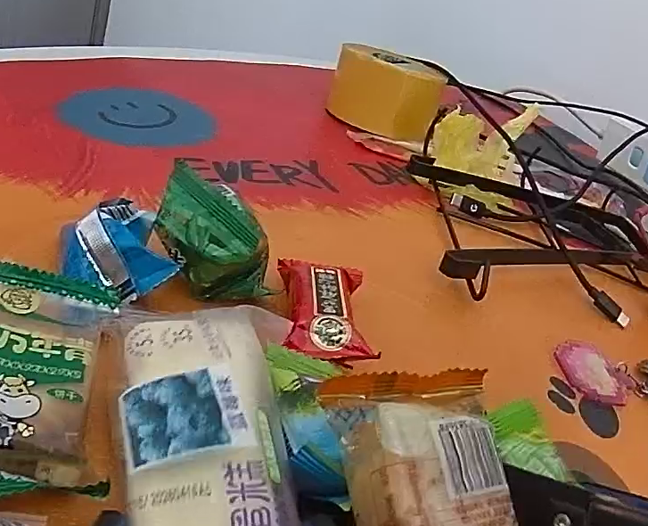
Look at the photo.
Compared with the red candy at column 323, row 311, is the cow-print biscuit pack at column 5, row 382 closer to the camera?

Yes

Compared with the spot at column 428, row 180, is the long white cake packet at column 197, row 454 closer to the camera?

Yes

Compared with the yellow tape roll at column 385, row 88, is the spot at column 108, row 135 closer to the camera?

Yes

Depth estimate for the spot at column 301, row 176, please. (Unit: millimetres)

369 mm

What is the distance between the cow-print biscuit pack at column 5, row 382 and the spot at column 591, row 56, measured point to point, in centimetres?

76.7 cm

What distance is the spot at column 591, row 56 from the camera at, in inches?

29.0 in

